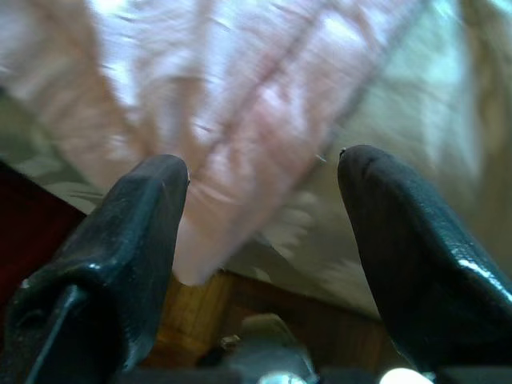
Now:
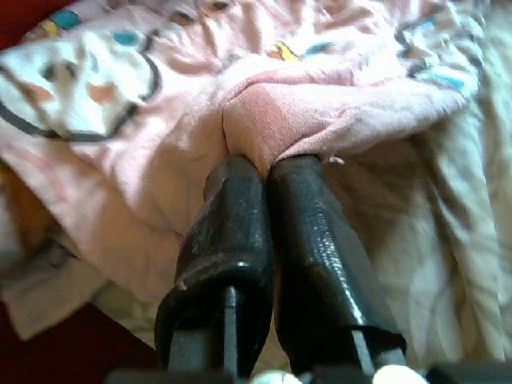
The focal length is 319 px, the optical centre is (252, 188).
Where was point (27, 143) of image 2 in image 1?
out of view
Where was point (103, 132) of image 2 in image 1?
out of view
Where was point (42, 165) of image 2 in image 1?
out of view
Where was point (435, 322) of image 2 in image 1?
[445, 126]
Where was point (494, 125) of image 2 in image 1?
out of view
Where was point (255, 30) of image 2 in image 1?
out of view
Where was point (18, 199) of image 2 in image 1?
out of view
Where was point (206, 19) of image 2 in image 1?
out of view
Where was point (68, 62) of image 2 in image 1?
out of view
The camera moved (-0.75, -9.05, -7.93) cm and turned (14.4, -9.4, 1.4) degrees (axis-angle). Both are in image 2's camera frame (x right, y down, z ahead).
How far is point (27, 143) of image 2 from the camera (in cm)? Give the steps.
In image 1: out of view, so can't triangulate
Depth by eye ≈ 27.7 cm
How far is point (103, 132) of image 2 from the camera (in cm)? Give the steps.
In image 1: out of view, so can't triangulate
Depth by eye ≈ 28.6 cm
